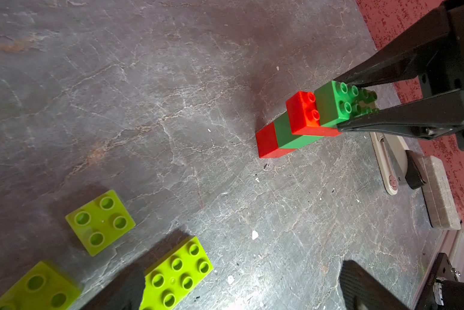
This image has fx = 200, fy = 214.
Suppose someone exchanges the positions of the square lime brick near (x=101, y=220) and the top lime brick near (x=175, y=274); where would the square lime brick near (x=101, y=220) sit relative to the top lime brick near (x=175, y=274) in the photo, left or right? Answer in JSON.
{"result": "right"}

If the gripper's lateral error is its position minus the top lime brick near (x=175, y=274)'s, with rightward positive in the camera view, is that error negative or positive? Answer in JSON.
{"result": "positive"}

Which half of the photo should I crop off to remove the square lime brick near (x=101, y=220), right or left? Answer in JSON.
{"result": "left"}

